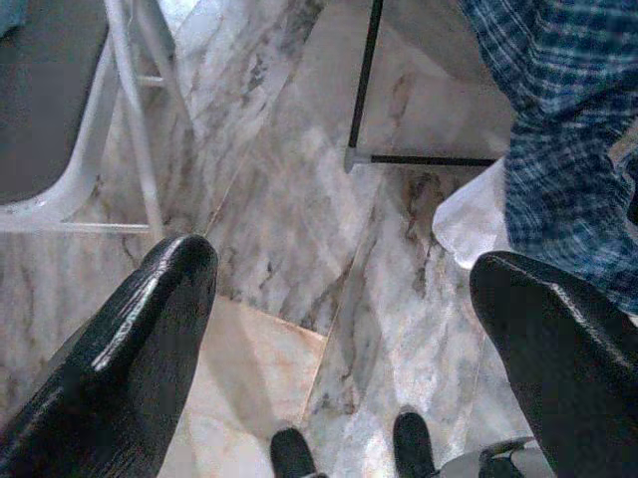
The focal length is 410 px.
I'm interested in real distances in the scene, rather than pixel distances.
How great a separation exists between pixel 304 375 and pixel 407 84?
73.7cm

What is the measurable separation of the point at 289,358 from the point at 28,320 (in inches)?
18.52

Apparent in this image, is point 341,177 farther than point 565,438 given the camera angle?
Yes

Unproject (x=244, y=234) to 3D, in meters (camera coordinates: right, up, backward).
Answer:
(-0.160, 0.009, -0.826)

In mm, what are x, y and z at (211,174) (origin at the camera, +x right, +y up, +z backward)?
(-238, 136, -865)

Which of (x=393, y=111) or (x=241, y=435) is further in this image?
(x=393, y=111)

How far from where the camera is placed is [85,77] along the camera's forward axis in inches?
18.15

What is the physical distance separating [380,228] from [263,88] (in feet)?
1.421

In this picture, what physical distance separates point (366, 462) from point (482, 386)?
10.31 inches

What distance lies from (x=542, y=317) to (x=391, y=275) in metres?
0.770

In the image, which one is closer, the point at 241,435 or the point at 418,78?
the point at 241,435

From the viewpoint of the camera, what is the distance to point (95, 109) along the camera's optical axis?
0.457 meters

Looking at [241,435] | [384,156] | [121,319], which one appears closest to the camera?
[121,319]

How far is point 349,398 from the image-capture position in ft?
2.426

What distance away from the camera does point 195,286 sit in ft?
0.278

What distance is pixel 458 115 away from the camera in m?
1.006

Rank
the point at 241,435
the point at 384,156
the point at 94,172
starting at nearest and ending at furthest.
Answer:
1. the point at 94,172
2. the point at 241,435
3. the point at 384,156

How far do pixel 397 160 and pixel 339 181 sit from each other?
0.136 meters

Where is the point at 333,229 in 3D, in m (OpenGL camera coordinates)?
(0.021, 0.019, -0.854)

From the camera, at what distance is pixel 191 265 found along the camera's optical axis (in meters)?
0.083

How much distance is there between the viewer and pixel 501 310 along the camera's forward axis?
0.090 meters

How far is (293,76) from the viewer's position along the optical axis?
0.978m

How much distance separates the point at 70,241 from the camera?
77.8cm
